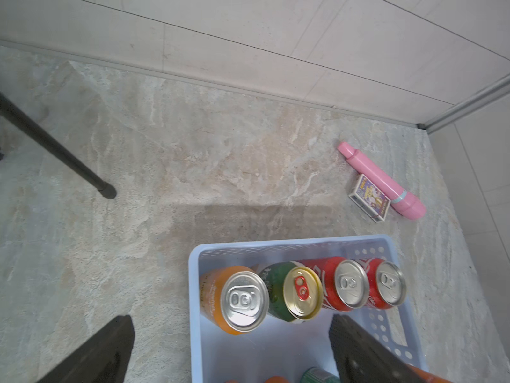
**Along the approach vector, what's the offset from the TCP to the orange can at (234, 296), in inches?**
3.5in

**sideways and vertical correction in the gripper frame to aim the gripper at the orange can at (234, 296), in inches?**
0.1in right, then 3.4in down

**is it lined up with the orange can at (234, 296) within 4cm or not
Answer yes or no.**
no

